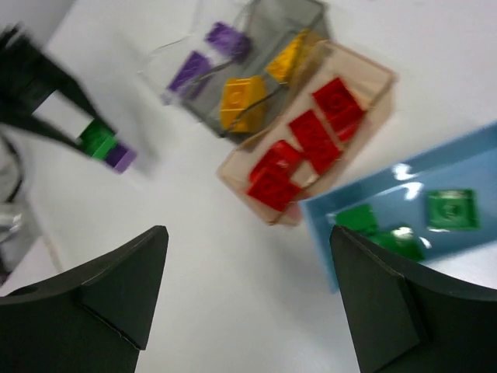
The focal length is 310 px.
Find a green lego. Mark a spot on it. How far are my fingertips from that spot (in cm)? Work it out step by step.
Where the fingertips would meet: at (248, 234), depth ≈ 14.9 cm
Green lego: at (451, 207), depth ≈ 24.2 cm
Forward = object depth - fingertip depth = 24.2 - 14.9 = 9.3 cm
Right of the fingertips ≈ 16.1 cm
Down from the fingertips ≈ -0.7 cm
Total distance = √(forward² + right² + down²) = √(9.3² + 16.1² + (-0.7)²) = 18.6 cm
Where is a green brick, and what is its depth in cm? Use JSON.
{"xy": [359, 219], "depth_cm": 26.1}
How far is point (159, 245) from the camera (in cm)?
13.7
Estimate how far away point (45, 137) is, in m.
0.309
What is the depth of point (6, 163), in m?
0.585
